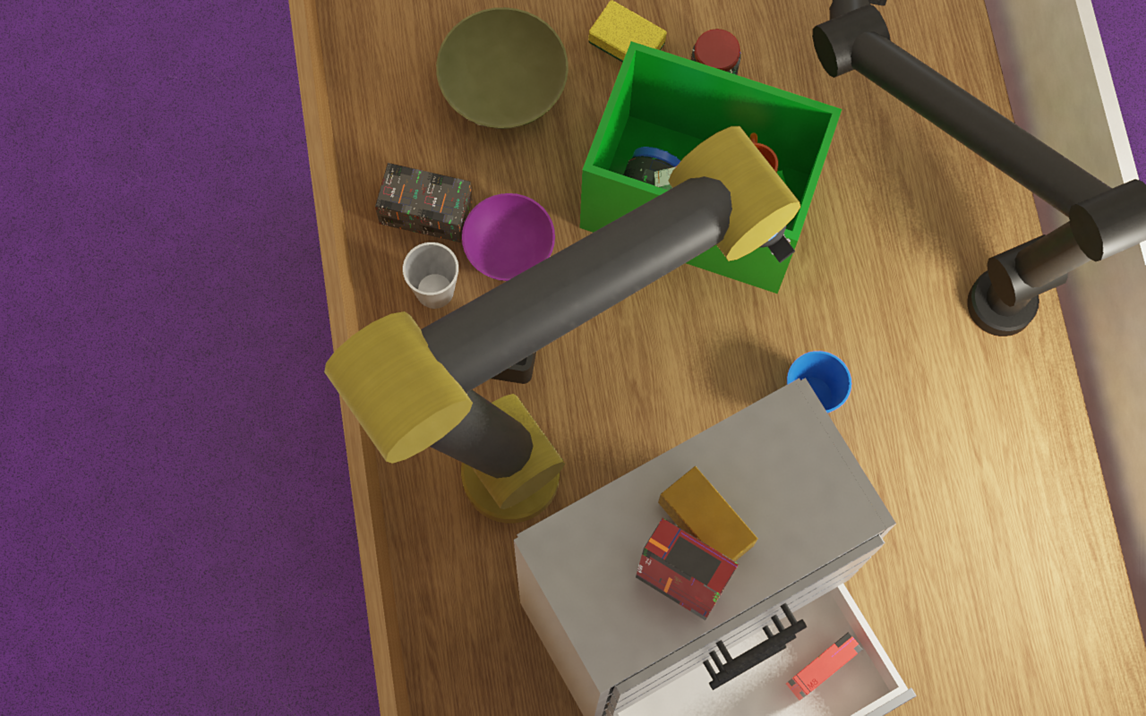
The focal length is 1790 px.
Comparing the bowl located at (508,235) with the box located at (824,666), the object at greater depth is the bowl.
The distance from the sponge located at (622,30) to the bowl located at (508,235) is 35 centimeters.
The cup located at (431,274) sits 256 centimeters from the camera.
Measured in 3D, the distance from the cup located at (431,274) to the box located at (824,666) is 79 centimeters.
